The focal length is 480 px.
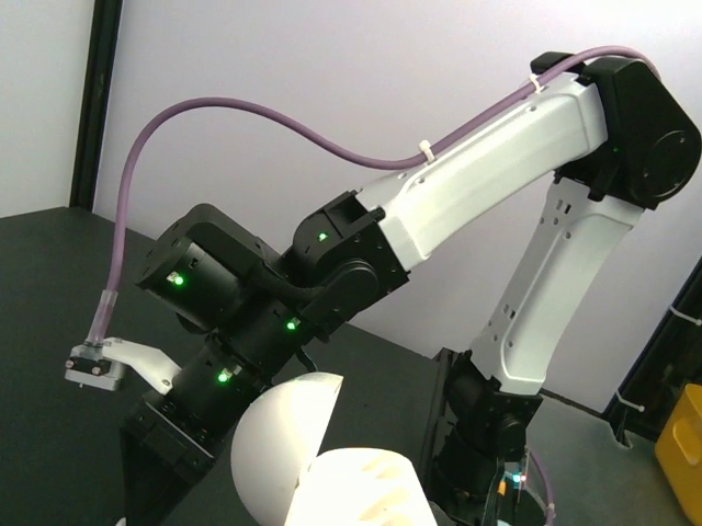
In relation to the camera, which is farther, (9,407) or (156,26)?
(156,26)

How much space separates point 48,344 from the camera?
0.516 m

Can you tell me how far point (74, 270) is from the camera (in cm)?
67.2

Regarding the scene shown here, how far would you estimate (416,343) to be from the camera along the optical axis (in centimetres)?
80.4

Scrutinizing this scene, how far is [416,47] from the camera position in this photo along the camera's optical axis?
68.2cm

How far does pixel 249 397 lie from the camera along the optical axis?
32.5cm

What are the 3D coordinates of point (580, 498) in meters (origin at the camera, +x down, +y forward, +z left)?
(0.281, 0.557, -0.274)

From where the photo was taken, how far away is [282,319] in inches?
12.62

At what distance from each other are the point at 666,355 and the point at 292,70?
0.713 meters

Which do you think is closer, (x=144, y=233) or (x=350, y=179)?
(x=350, y=179)

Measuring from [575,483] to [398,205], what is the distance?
18.71 inches

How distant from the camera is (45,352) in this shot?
50.2 cm

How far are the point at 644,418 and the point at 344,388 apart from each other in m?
0.491

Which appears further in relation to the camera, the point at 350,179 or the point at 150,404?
the point at 350,179

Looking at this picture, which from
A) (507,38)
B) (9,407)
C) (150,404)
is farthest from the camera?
(507,38)

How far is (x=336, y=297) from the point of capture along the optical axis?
313mm

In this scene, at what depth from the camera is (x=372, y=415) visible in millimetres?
583

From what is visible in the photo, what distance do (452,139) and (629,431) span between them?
640 mm

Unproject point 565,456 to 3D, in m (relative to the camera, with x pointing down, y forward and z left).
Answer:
(0.260, 0.629, -0.288)

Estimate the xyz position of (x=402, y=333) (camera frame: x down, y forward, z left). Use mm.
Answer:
(119, 804, -86)

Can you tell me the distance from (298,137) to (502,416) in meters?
0.520

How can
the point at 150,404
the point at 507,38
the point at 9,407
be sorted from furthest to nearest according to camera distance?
1. the point at 507,38
2. the point at 9,407
3. the point at 150,404

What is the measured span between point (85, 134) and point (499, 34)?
0.700 metres
